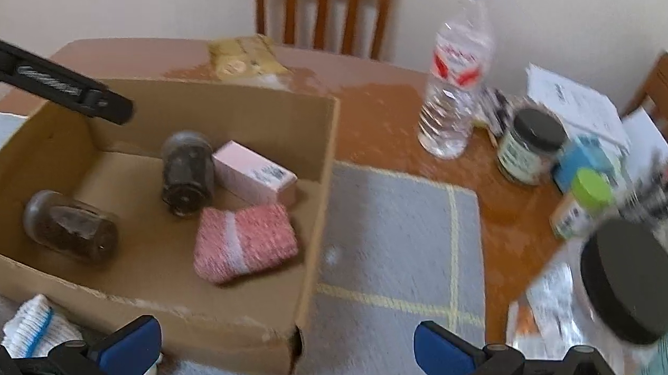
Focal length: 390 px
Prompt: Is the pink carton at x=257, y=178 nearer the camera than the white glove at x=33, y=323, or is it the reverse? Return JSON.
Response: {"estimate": "white glove"}

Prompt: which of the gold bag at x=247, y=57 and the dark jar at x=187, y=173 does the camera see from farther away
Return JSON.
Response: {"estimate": "gold bag"}

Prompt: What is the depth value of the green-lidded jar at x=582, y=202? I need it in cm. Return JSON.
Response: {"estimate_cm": 31.8}

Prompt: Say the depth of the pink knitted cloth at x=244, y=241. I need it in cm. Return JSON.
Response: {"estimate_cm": 30.6}

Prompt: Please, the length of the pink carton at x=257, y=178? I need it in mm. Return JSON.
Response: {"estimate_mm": 87}

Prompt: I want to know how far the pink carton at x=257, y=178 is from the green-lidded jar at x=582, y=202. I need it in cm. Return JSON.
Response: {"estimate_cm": 32.8}

